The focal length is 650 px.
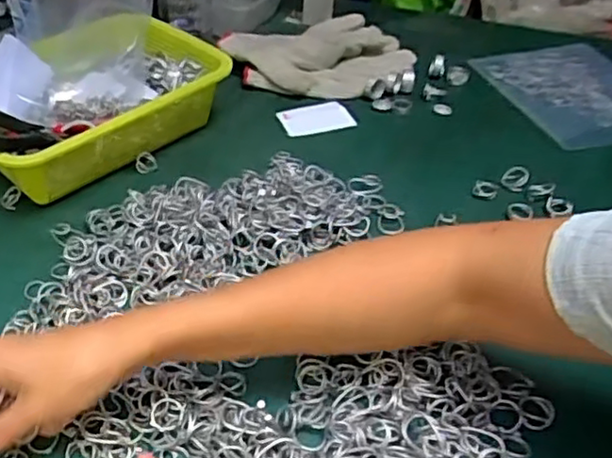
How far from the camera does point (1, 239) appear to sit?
55.6cm

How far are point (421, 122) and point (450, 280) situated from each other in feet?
1.278

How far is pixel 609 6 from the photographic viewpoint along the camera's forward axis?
1.699 meters

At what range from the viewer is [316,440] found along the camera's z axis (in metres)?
0.420

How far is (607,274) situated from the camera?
0.328 metres

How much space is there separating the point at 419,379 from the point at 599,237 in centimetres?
16.1

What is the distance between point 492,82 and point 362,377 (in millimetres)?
462

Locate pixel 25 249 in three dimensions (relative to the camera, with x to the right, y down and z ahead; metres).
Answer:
(-0.251, 0.018, 0.549)

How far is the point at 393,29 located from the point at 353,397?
1.915ft

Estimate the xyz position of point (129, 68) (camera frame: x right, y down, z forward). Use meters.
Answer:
(-0.189, -0.169, 0.687)

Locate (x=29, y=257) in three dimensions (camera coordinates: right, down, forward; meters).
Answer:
(-0.243, 0.025, 0.539)

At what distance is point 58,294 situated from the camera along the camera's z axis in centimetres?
49.6

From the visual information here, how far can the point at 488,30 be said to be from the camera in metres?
0.898

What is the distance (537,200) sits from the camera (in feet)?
2.075

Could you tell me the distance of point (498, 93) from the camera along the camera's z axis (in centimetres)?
77.4

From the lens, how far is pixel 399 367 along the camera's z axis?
0.461 metres

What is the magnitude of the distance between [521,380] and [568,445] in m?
0.050

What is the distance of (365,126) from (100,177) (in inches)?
11.36
